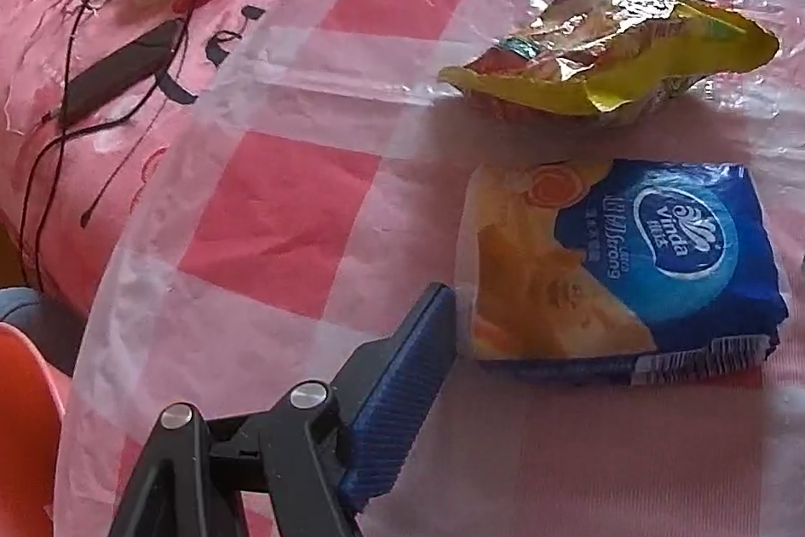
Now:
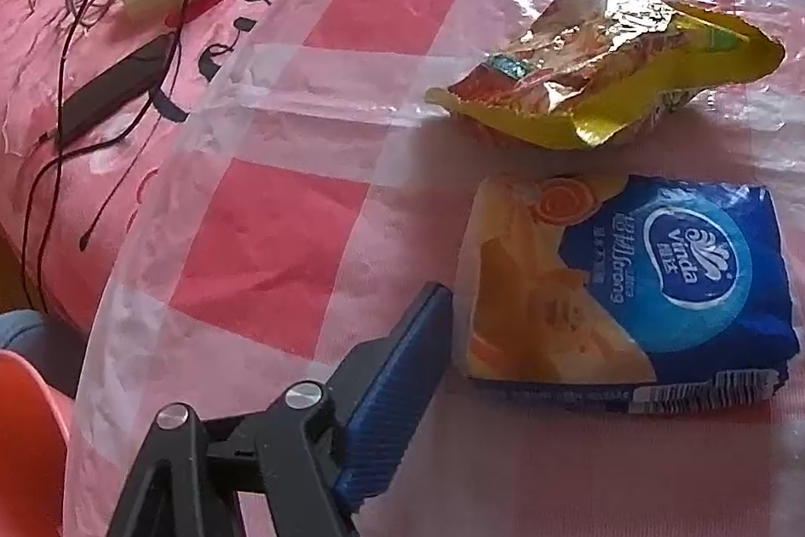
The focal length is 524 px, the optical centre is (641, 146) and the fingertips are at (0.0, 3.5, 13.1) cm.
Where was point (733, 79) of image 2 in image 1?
[729, 69]
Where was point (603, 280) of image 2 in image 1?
[599, 258]
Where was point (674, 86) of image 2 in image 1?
[674, 72]
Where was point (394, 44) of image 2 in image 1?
[408, 29]
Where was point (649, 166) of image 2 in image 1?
[647, 149]
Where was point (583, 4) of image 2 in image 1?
out of view
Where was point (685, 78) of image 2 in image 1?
[685, 65]
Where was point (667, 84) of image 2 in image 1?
[668, 70]
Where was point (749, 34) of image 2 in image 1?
[746, 27]
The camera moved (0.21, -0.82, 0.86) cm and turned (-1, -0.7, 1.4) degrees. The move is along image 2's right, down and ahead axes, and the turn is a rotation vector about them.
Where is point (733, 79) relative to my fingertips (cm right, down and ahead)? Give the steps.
Match in image 1: (729, 69)
Lens distortion: small
Corrected for the turn = (729, 69) rotated by (1, 0.7, -1.4) degrees = (734, 57)
Shift in y = 57 - 79 = -22 px
Pixels from centre = 57 - 146 = -89 px
Depth = (focal length · move down - pixels from centre · move ahead) / shift = (524 · (-0.82) - (-89) · 0.86) / (-22) = (-429.68 - (-76.54)) / (-22) = -353.14 / (-22) = 16.1 cm
Right of the camera = (x - centre x) · depth / focal length = (733 - 641) · 16.1 / 524 = 2.8 cm
Down from the camera = (y - centre y) · depth / focal length = (79 - 146) · 16.1 / 524 = -2.1 cm
From the fingertips = (right, down, depth) - fingertips = (2.8, -2.1, 16.1) - (0.0, 3.5, 13.1) = (2.8, -5.6, 3.0) cm
Is that point where the fingertips would close? no
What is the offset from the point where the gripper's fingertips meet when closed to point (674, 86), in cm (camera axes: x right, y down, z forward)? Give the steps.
Match in image 1: (674, 72)
Lens distortion: small
Corrected for the turn = (674, 72) rotated by (1, 0.7, -1.4) degrees = (679, 62)
Shift in y = 62 - 86 = -24 px
Pixels from centre = 62 - 146 = -84 px
Depth = (focal length · move down - pixels from centre · move ahead) / shift = (524 · (-0.82) - (-84) · 0.86) / (-24) = (-429.68 - (-72.24)) / (-24) = -357.44 / (-24) = 14.9 cm
Right of the camera = (x - centre x) · depth / focal length = (674 - 641) · 14.9 / 524 = 0.9 cm
Down from the camera = (y - centre y) · depth / focal length = (86 - 146) · 14.9 / 524 = -1.7 cm
From the fingertips = (right, down, depth) - fingertips = (0.9, -1.7, 14.9) - (0.0, 3.5, 13.1) = (0.9, -5.2, 1.8) cm
Is that point where the fingertips would close? no
